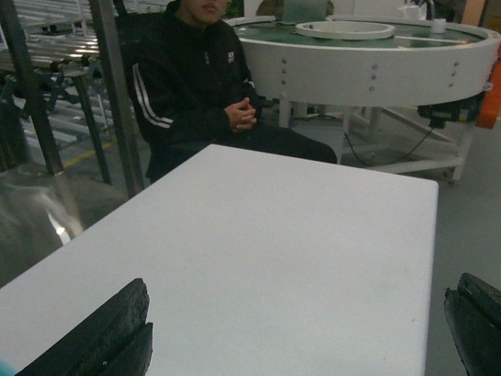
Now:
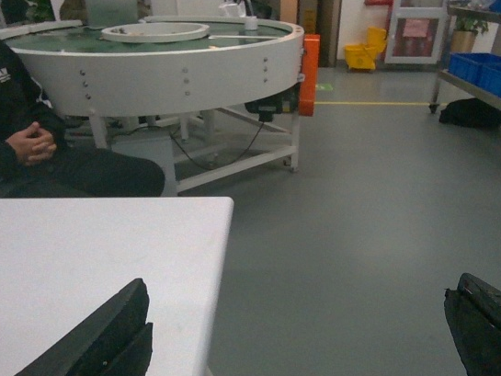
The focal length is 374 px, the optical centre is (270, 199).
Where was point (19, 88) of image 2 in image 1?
[238, 69]
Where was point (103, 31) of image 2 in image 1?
[297, 26]
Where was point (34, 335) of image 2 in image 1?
[287, 247]
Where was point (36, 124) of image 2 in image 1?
[247, 99]
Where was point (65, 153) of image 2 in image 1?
[260, 127]
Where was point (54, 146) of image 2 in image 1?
[255, 120]
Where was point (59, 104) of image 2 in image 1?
[258, 86]
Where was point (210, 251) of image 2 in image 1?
[421, 221]
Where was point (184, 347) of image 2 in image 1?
[408, 286]
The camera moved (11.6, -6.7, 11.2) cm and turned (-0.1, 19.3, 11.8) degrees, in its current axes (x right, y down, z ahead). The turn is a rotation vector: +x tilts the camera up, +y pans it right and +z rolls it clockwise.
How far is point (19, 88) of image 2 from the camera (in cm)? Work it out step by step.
Match in image 1: (238, 69)
Lens distortion: small
With the camera's turn undone = (238, 69) rotated by (0.1, -19.3, -11.8) degrees = (73, 79)
Disparity in x = 73 - 19 = 54 px
Pixels from centre = 73 - 270 = -197 px
Depth = (focal length * move right - pixels from centre * move ahead) / disparity = (374 * 11.6 - (-197) * 11.2) / 54 = (4338.4 - (-2206.4)) / 54 = 6544.8 / 54 = 121.2 cm
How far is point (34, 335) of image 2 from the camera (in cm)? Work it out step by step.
Match in image 1: (287, 247)
Lens distortion: small
With the camera's turn undone = (287, 247) rotated by (0.1, -19.3, -11.8) degrees = (169, 257)
Disparity in x = 169 - 34 = 135 px
Pixels from centre = 169 - 270 = -101 px
Depth = (focal length * move right - pixels from centre * move ahead) / disparity = (374 * 11.6 - (-101) * 11.2) / 135 = (4338.4 - (-1131.2)) / 135 = 5469.6 / 135 = 40.5 cm
